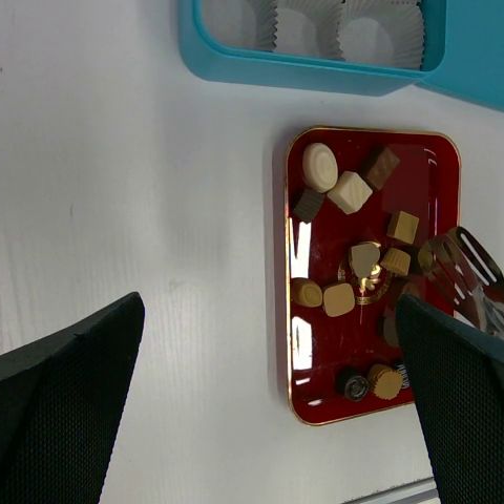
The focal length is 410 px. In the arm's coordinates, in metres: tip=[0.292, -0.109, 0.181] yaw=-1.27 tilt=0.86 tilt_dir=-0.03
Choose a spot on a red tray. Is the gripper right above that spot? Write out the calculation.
Red tray: pixel (422, 186)
Where the gripper would land: (191, 263)
Error right in the picture ≈ 0.205 m
Error up in the picture ≈ 0.062 m
Picture right, in the arm's axes = (cos(yaw), sin(yaw)) = (cos(-1.27), sin(-1.27)) = (0.296, -0.955)
Picture up, in the arm's axes = (-sin(yaw), cos(yaw)) = (0.955, 0.296)
Move = error right × picture right + error up × picture up = 0.205 × (0.296, -0.955) + 0.062 × (0.955, 0.296) = (0.120, -0.177) m
Goal = tip + move = (0.292, -0.109) + (0.120, -0.177) = (0.412, -0.286) m
Distance to move = √(0.120² + (-0.177)²) = 0.214 m
Lined up (within 0.02 m)? 0.214 ≥ 0.02, so no
